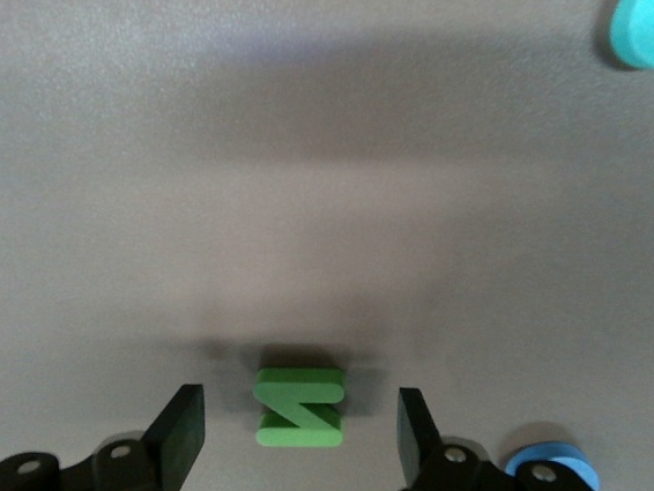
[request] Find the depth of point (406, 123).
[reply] roughly 13.0 centimetres
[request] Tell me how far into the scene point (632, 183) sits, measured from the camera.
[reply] roughly 13.6 centimetres
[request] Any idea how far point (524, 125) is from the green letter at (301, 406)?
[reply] roughly 11.7 centimetres
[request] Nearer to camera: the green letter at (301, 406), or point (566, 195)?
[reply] point (566, 195)
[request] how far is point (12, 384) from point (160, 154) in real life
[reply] roughly 10.7 centimetres
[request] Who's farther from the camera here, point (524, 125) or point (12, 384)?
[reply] point (12, 384)
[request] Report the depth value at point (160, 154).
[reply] roughly 13.4 centimetres
